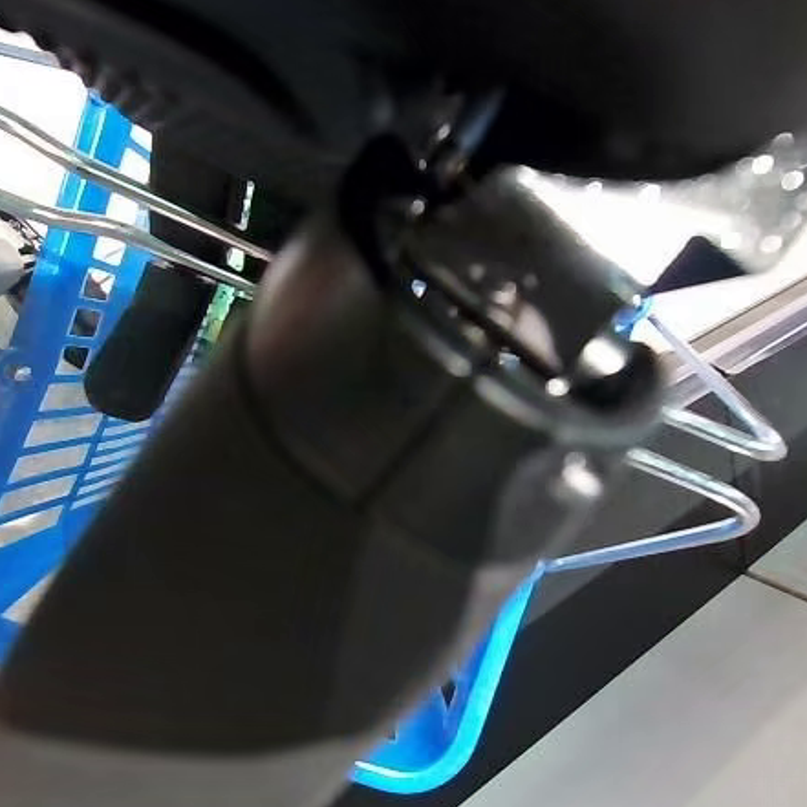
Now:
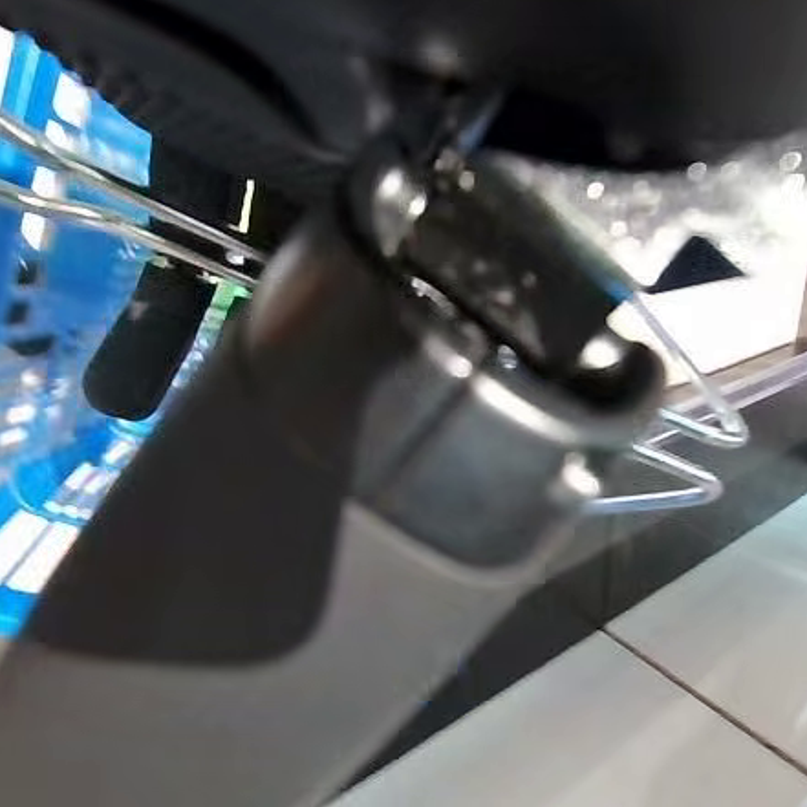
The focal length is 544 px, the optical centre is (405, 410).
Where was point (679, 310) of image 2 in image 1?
hidden
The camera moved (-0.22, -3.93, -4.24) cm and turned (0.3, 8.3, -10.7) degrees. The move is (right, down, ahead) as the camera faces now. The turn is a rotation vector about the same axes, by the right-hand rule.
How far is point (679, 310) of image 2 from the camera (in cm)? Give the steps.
Match in image 1: hidden, so can't triangulate
Depth by eye ≈ 97.0 cm
